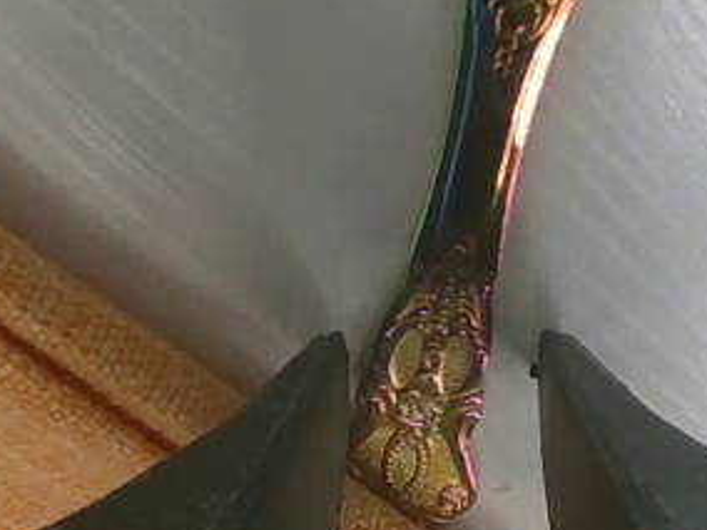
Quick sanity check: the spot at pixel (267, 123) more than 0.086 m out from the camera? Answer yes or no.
yes
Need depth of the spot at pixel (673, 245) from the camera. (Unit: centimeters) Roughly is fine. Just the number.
13
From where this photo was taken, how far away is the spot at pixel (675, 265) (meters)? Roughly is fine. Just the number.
0.13
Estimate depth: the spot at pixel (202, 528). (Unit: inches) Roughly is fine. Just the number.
3
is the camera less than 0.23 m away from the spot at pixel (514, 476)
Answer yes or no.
yes
